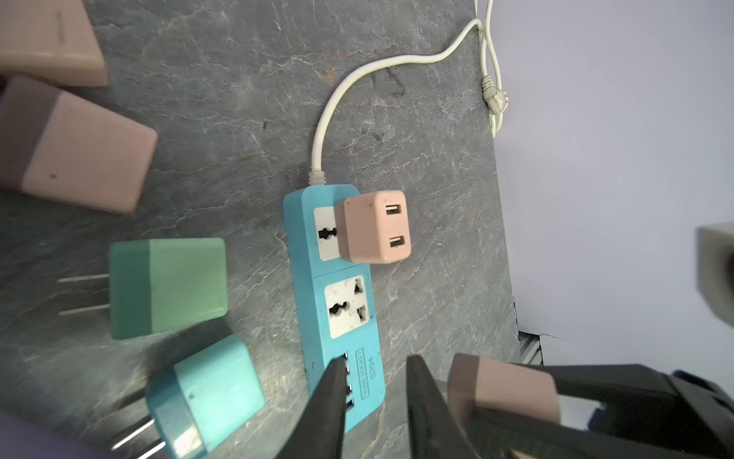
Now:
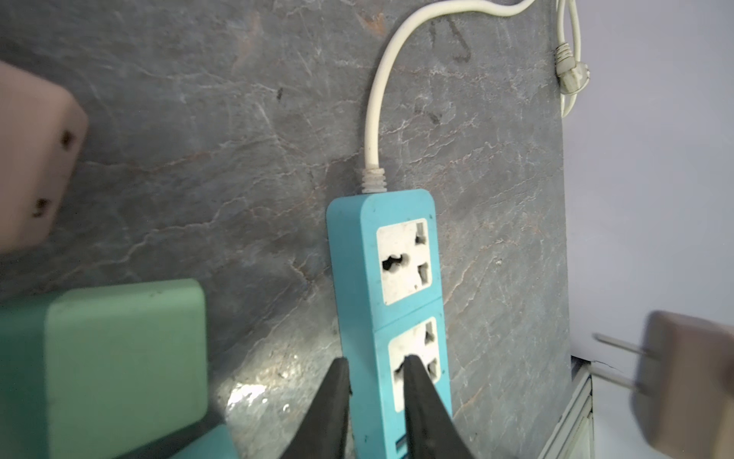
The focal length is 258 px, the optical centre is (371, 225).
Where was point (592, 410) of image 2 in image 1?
hidden
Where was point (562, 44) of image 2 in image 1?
[485, 76]
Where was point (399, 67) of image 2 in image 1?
[348, 102]
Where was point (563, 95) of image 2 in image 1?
[492, 115]
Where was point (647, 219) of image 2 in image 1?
[563, 209]
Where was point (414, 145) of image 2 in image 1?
[362, 156]
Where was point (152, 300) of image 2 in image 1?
[198, 241]
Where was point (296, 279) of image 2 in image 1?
[279, 246]
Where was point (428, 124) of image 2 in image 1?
[373, 141]
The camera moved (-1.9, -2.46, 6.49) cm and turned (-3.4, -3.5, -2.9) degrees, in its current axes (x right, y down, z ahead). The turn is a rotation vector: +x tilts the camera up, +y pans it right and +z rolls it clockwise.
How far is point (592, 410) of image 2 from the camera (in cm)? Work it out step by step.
Same point in image 1: hidden, so can't triangulate
Depth by eye ≈ 43.9 cm
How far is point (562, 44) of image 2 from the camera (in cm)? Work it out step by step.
Same point in image 1: (485, 76)
Lens distortion: small, but non-square pixels can throw off triangulation
Depth by eye ≈ 31.4 cm
